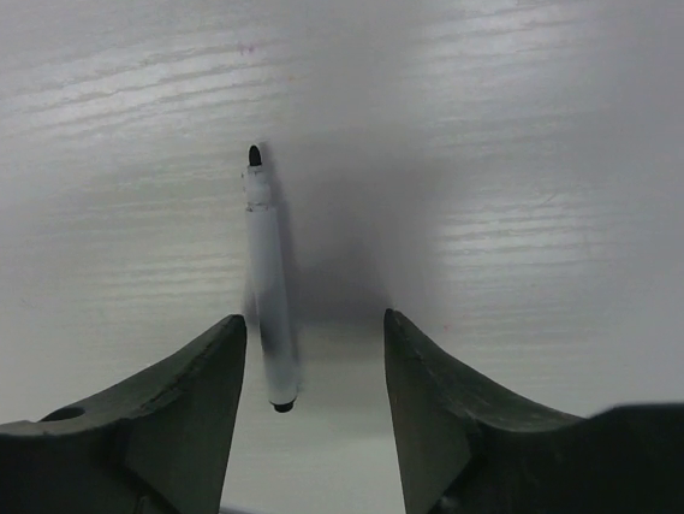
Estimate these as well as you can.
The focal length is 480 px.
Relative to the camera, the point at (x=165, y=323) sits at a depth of 15 cm.
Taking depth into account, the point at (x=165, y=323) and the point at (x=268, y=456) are 7 cm apart.
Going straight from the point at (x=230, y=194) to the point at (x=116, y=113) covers 4 cm.
